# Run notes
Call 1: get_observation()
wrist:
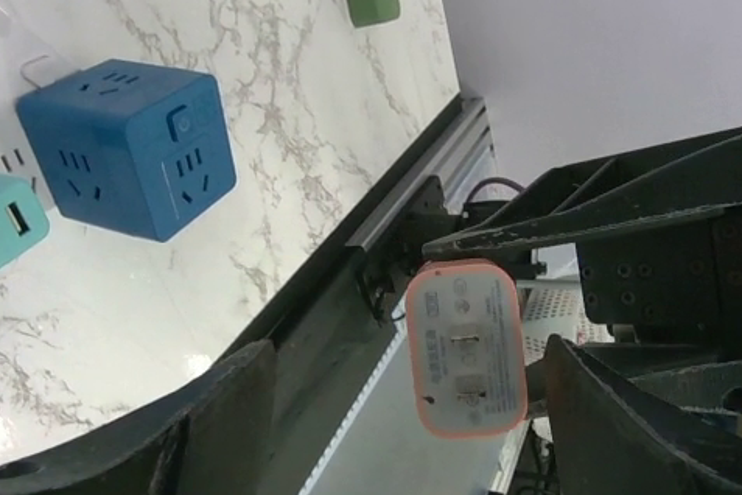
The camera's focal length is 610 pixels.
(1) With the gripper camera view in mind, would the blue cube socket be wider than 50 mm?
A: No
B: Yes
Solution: B
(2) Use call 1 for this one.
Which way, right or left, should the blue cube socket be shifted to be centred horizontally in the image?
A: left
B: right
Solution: B
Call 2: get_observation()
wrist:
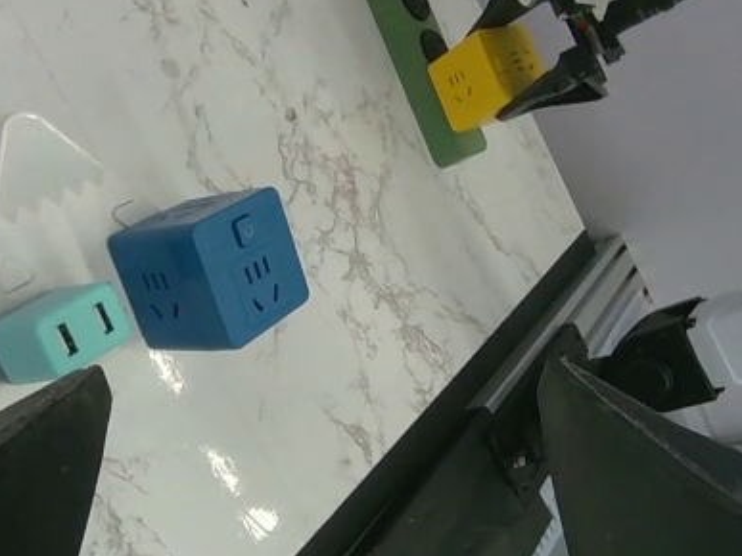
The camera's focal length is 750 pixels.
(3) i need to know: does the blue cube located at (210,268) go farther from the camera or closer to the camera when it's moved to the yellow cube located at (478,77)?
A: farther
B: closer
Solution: A
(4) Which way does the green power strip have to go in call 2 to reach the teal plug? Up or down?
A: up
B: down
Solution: B
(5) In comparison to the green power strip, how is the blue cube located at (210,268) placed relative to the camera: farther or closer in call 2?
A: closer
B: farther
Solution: A
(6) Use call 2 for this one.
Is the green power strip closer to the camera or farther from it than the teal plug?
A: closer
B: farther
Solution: B
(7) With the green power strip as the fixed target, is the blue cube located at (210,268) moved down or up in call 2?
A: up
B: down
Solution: A
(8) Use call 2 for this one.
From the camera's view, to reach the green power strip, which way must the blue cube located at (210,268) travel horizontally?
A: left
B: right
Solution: B
